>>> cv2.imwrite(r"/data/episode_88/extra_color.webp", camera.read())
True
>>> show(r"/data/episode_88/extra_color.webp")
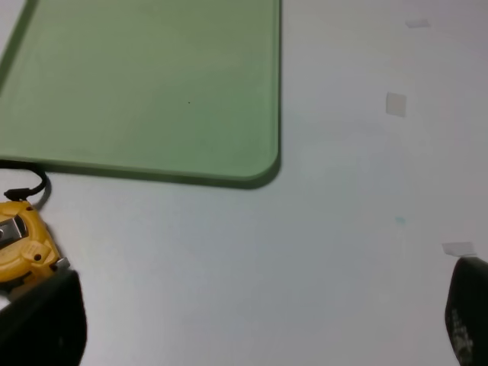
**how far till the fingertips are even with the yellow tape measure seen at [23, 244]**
Around 194 mm.

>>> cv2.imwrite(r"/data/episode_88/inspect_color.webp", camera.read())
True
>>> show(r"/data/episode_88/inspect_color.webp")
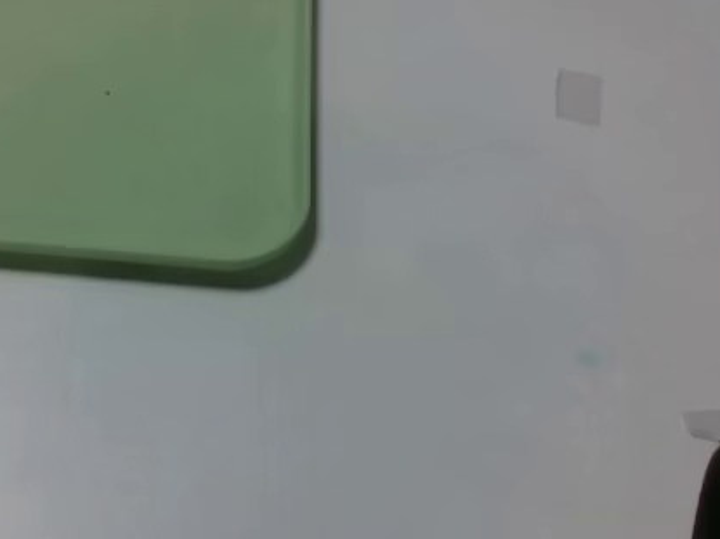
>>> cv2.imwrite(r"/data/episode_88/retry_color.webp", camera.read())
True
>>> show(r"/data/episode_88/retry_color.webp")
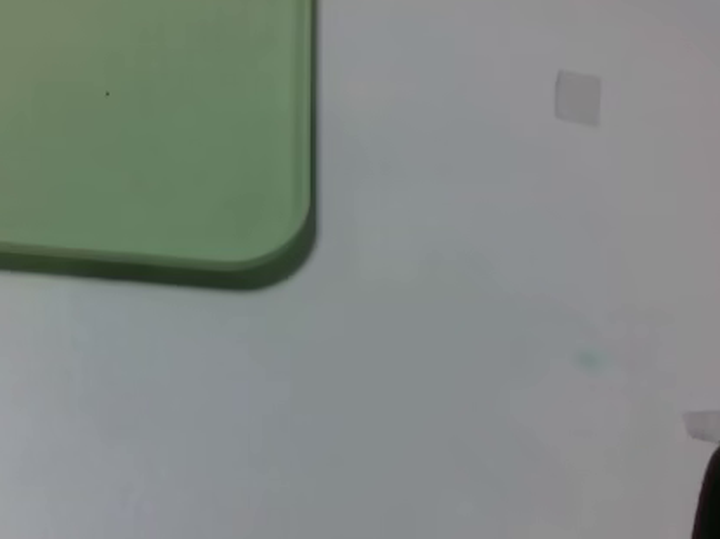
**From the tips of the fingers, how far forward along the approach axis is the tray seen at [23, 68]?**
Around 357 mm.

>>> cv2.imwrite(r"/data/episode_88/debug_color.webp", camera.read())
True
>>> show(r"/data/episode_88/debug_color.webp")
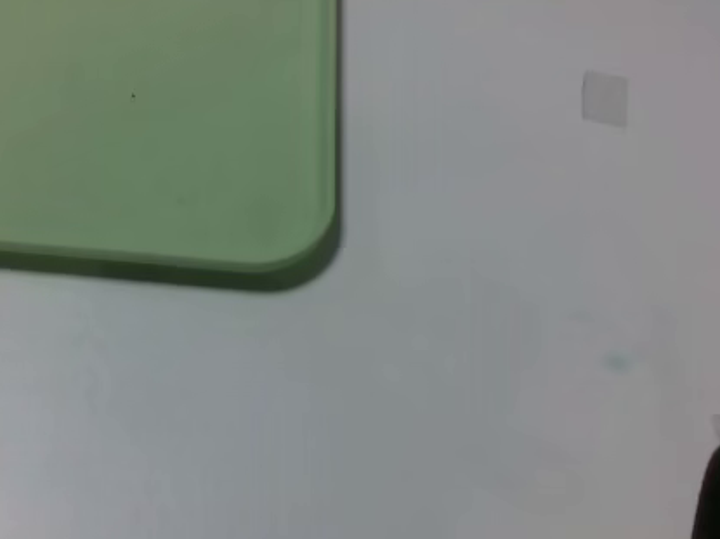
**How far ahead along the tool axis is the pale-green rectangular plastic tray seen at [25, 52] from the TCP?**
Around 367 mm.

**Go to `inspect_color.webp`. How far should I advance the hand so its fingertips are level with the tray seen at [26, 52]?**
Around 364 mm.

